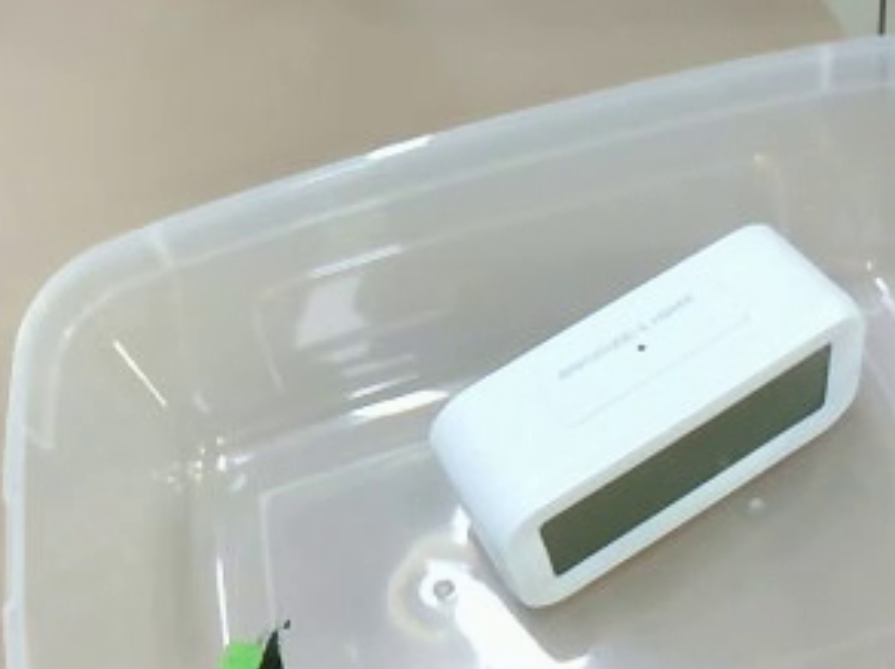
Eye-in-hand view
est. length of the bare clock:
13 cm.
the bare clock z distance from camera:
32 cm.
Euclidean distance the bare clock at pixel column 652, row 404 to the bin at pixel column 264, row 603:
16 cm.
